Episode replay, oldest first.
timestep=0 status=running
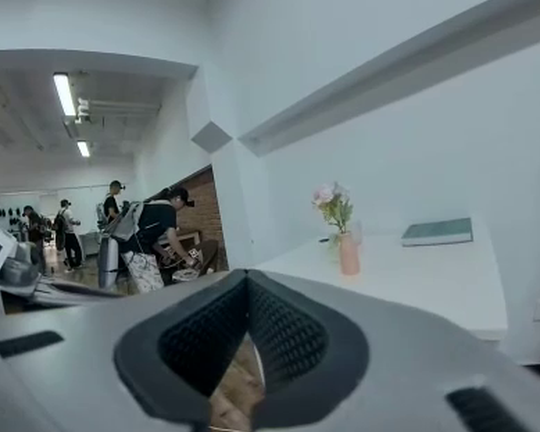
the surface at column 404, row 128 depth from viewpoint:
78.0 centimeters
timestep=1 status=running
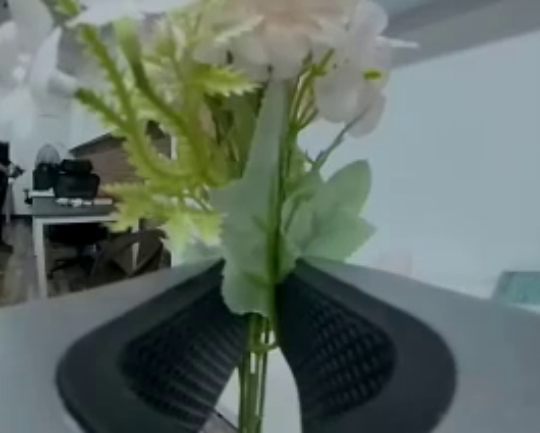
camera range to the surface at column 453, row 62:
64.5 centimeters
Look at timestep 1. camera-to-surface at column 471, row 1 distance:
56.2 centimeters
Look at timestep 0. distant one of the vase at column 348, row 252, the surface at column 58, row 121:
the surface at column 58, row 121
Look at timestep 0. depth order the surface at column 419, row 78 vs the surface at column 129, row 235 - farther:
the surface at column 129, row 235
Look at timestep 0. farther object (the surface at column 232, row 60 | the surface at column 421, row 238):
the surface at column 232, row 60
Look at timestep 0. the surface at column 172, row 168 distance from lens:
279.7 centimeters
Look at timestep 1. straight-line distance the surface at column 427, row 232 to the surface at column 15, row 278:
355.7 centimeters
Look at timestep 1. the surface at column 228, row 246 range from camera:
10.5 centimeters
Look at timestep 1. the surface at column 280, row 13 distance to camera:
7.8 centimeters
